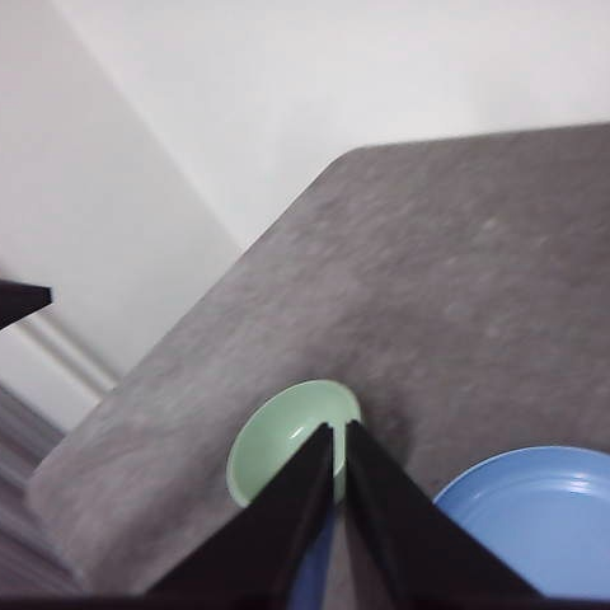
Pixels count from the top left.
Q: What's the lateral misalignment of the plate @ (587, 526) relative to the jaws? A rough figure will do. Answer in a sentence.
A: The lateral offset of the plate @ (587, 526) from the gripper fingertips is 170 mm right.
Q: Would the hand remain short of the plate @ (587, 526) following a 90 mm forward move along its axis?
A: Yes
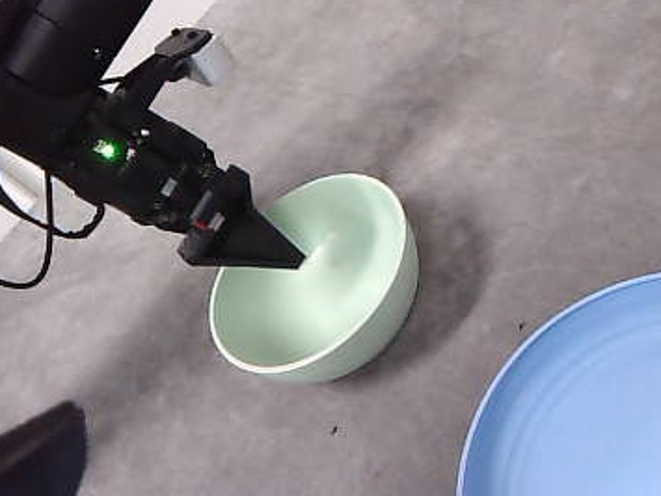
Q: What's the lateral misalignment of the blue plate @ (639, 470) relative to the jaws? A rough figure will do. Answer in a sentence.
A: The lateral offset of the blue plate @ (639, 470) from the gripper fingertips is 108 mm right.
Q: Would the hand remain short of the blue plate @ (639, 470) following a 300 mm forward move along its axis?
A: No
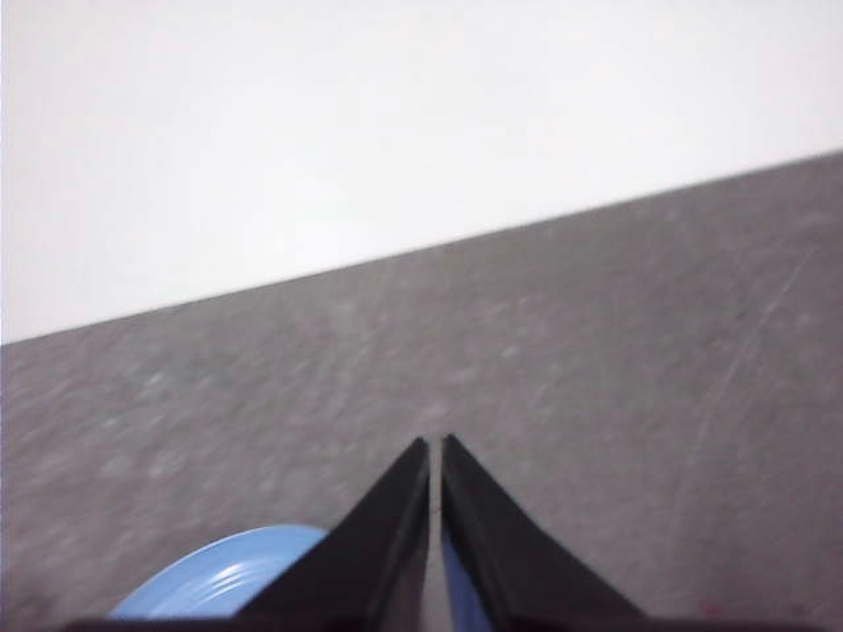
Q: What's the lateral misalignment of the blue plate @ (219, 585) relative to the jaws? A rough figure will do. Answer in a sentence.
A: The lateral offset of the blue plate @ (219, 585) from the gripper fingertips is 135 mm left.
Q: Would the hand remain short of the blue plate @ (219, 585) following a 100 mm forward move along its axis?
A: Yes
